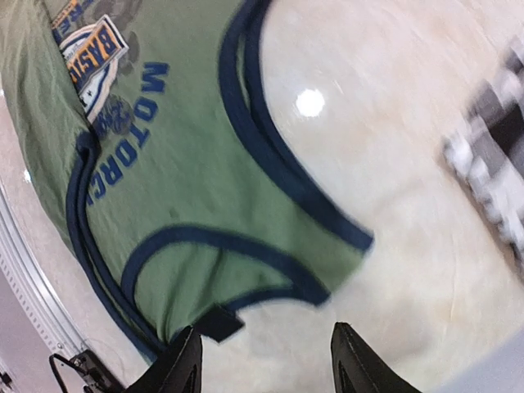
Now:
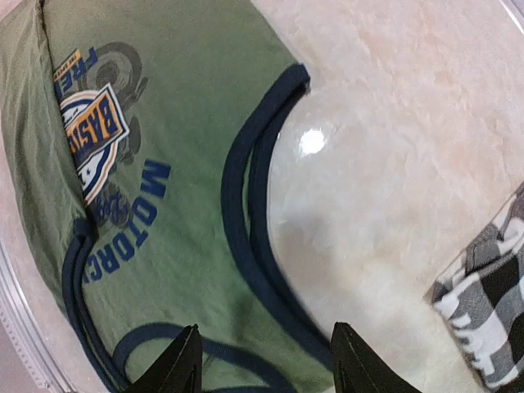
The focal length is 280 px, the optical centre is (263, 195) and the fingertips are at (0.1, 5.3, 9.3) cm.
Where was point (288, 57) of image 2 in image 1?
out of view
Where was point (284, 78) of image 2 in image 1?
out of view
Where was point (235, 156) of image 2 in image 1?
[227, 39]
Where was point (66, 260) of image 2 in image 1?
[70, 185]
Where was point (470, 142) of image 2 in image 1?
[447, 13]
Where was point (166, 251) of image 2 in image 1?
[168, 143]
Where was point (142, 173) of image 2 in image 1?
[142, 76]
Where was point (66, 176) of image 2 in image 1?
[68, 101]
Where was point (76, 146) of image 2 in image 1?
[77, 74]
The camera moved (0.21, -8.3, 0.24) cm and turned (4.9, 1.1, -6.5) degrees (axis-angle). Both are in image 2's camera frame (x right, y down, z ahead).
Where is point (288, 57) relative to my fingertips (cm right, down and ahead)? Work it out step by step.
In image 1: out of view, so can't triangulate
Depth by eye ~ 21.1 cm
Right of the camera ~ 2.1 cm
Down from the camera ~ -11.4 cm
Offset = (right, down, depth) - fingertips = (2.1, -11.4, 21.1) - (0.1, 5.3, 9.3) = (2.0, -16.7, 11.8) cm
Between the fingers? no
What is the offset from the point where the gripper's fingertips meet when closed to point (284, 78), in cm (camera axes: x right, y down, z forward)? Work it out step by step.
In image 1: out of view, so can't triangulate
Depth by eye ~ 20.2 cm
Right of the camera ~ 1.6 cm
Down from the camera ~ -9.0 cm
Offset = (right, down, depth) - fingertips = (1.6, -9.0, 20.2) - (0.1, 5.3, 9.3) = (1.5, -14.3, 10.9) cm
Between the fingers? no
